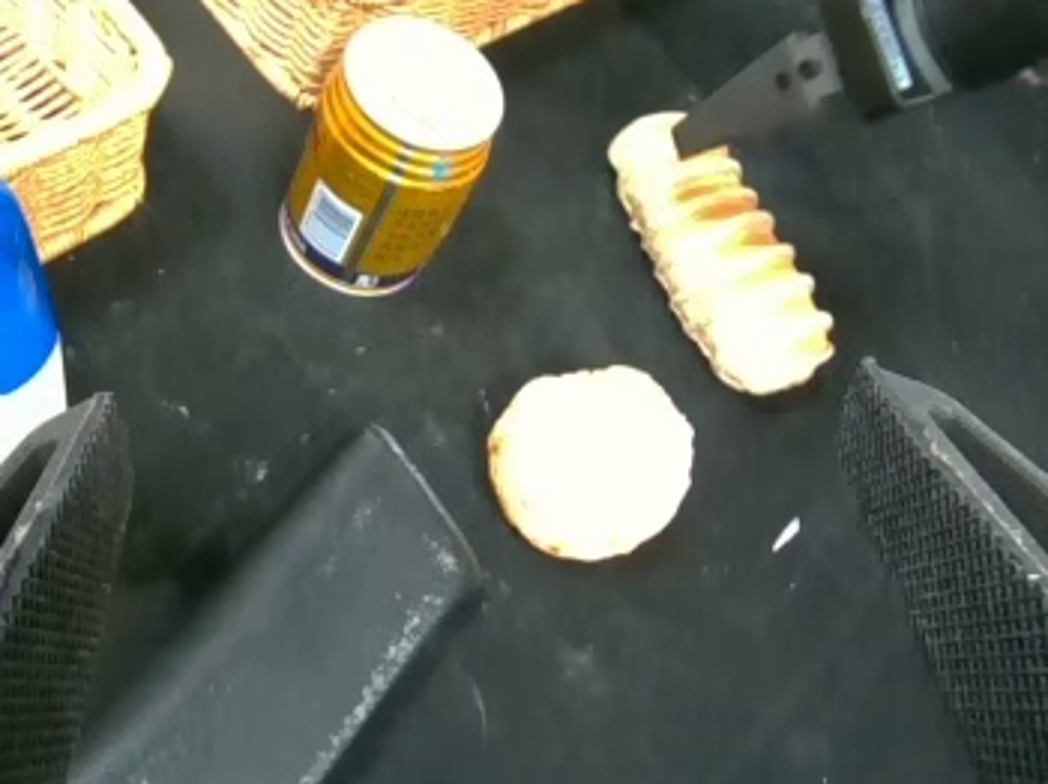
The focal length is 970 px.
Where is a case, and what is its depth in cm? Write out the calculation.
Position in the image: (259, 689)
Edge pixels: (172, 654), (333, 768)
Apparent span = √((333 − 172)² + (768 − 654)²) = 197 px
Real span ≈ 6.0 cm
Depth = focal length × real span ÷ apparent span = 970 × 6.0 ÷ 197 = 29.5 cm
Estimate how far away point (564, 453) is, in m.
0.359
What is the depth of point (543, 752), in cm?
34.7
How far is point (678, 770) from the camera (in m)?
0.362
